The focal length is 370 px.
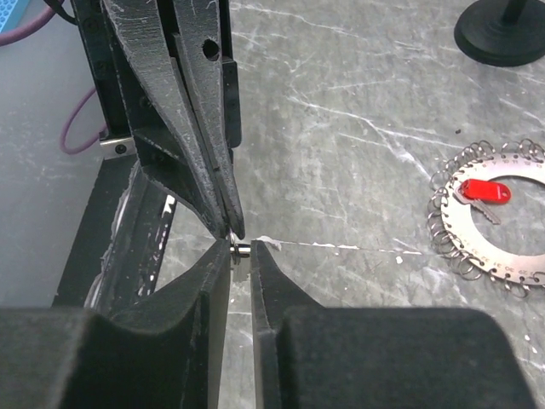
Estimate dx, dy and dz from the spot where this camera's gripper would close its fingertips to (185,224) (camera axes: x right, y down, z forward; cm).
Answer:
(-9.0, 0.6, 28.3)

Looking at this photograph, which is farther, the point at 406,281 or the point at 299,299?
the point at 406,281

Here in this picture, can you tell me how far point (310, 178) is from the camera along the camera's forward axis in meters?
0.432

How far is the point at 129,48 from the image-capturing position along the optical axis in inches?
5.73

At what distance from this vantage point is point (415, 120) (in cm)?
44.3

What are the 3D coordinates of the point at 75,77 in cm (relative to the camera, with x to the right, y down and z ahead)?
(-31.3, -20.1, 56.6)

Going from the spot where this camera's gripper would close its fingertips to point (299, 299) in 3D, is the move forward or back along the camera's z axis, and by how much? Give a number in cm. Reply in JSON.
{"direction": "back", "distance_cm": 6.0}

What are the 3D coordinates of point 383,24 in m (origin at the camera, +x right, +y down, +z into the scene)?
(0.153, -0.249, 0.515)

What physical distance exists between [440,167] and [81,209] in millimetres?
433

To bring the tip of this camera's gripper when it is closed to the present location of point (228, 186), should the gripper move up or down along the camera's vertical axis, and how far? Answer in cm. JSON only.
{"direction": "up", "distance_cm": 2.5}

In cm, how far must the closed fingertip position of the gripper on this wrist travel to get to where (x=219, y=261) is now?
3.1

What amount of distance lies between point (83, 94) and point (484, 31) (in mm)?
557

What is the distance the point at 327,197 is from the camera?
1.375ft

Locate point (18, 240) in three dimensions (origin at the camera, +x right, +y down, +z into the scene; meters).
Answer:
(-0.328, 0.047, 0.455)

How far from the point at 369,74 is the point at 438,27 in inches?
4.64

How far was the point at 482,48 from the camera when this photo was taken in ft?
1.490

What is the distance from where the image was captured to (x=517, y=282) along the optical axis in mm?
348

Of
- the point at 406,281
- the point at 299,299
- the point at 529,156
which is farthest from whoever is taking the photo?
the point at 529,156

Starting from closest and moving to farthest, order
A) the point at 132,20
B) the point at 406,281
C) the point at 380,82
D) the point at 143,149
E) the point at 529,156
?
the point at 132,20 < the point at 143,149 < the point at 406,281 < the point at 529,156 < the point at 380,82

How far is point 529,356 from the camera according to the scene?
328mm

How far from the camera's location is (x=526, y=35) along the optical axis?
448 millimetres

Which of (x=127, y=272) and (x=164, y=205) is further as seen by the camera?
(x=164, y=205)

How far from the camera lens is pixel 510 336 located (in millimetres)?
337

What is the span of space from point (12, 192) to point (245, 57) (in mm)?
379

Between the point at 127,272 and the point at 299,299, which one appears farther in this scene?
the point at 127,272

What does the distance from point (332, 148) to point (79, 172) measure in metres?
0.335
